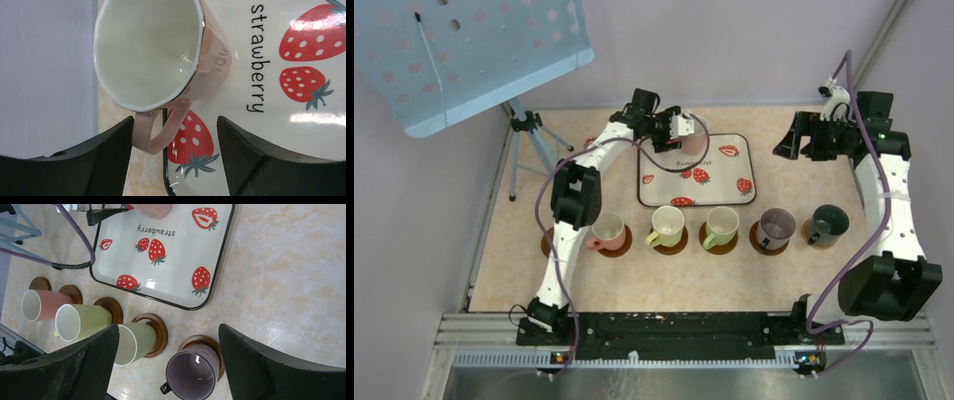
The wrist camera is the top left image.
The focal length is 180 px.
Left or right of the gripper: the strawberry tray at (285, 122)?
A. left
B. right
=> B
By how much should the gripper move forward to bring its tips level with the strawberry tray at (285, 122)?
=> 0.8 cm
